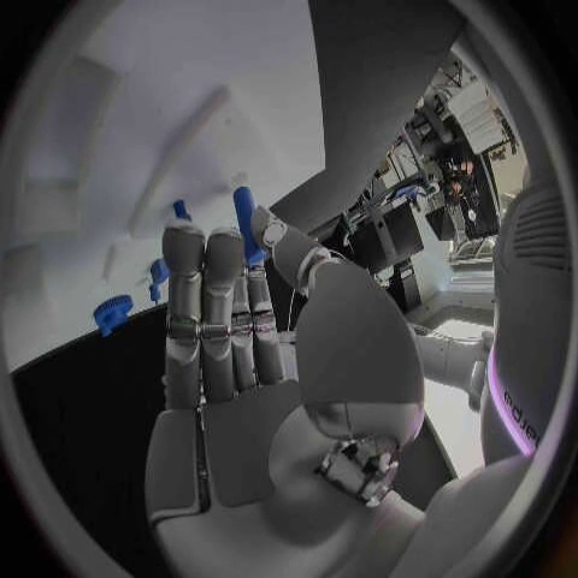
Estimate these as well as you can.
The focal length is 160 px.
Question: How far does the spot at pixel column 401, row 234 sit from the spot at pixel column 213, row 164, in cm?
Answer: 114.9 cm

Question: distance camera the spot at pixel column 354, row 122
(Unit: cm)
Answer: 11.9 cm

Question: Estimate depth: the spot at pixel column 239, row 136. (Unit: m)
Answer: 0.083 m

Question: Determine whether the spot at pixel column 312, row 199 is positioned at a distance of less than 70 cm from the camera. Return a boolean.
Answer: true

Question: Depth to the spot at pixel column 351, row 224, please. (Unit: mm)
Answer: 1011 mm

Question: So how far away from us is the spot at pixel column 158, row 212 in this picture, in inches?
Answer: 3.7 in

